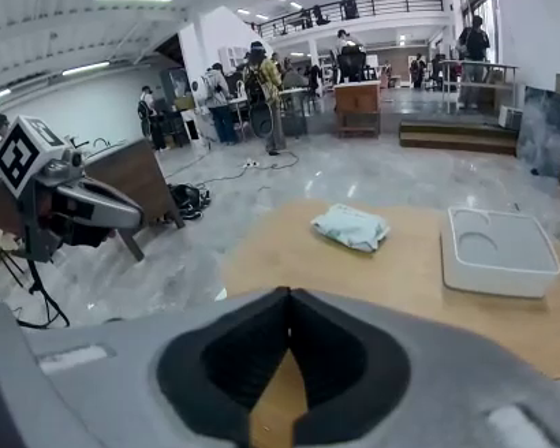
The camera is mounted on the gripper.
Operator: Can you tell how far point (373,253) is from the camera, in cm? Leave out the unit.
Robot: 54.2
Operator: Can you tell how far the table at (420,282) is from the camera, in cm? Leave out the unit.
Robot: 43.9
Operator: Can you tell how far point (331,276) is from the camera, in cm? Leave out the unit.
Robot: 51.9
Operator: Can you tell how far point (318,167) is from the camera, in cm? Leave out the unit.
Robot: 216.8
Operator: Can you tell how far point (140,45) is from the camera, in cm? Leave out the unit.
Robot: 341.8
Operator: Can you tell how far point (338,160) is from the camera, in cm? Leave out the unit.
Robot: 222.2
